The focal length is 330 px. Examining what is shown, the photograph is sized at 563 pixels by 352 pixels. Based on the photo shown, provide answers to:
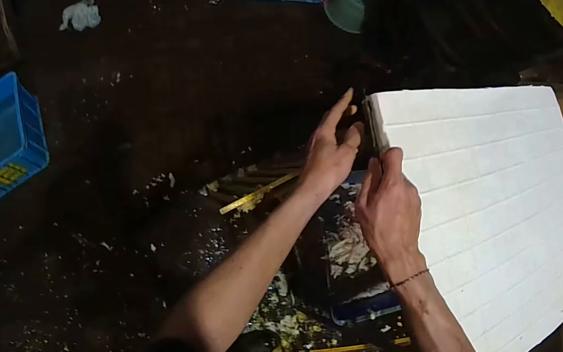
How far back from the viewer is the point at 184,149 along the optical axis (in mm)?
1350

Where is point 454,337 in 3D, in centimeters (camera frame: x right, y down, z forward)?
(17.5, 17.2, 28.6)

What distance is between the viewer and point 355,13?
1546 mm

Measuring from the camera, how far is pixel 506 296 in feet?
1.436

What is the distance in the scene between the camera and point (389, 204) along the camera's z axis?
34.4 cm

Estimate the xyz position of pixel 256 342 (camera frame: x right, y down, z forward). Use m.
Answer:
(-0.126, 0.653, 1.211)

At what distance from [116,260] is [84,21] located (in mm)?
1064

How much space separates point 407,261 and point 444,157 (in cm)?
19.6

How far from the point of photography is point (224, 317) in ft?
0.994

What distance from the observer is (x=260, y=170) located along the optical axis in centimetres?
134.2

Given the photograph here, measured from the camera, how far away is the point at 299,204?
0.388 metres

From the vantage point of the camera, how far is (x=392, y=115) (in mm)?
427

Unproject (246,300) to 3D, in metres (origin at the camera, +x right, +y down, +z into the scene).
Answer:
(-0.039, 0.124, 0.322)

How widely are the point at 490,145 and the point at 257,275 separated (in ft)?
1.375

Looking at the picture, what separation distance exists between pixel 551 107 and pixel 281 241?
0.635 metres

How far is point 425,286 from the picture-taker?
1.021 feet

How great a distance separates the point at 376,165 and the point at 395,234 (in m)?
0.091
